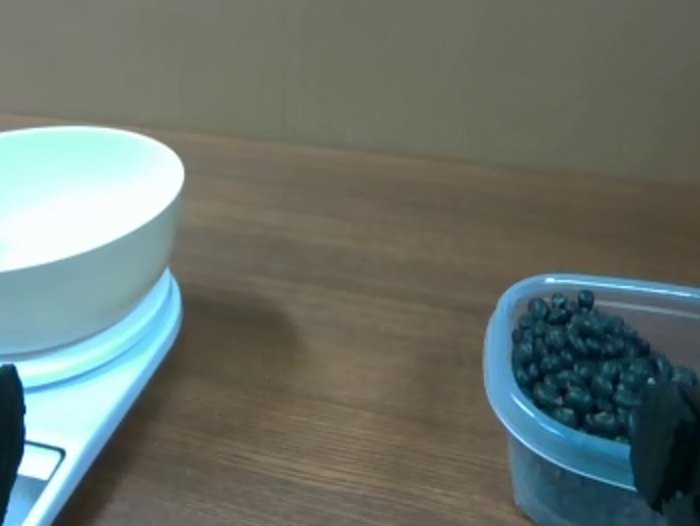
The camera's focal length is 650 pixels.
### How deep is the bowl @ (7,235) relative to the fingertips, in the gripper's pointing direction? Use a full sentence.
For the fingertips to be even with the bowl @ (7,235), the arm must advance 27.3 cm.

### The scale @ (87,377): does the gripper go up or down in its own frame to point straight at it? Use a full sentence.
To aim directly at the scale @ (87,377), the end effector must shift, in its own frame, down.

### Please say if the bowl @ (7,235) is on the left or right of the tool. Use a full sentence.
Relative to the end effector, the bowl @ (7,235) falls on the left.

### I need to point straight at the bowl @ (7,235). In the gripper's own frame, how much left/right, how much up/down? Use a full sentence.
To center the bowl @ (7,235) on the tool axis, the gripper moves 20.7 cm left and 12.9 cm down.

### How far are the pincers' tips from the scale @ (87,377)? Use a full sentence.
Distance from the claw tips to the scale @ (87,377) is estimated at 26.7 cm.

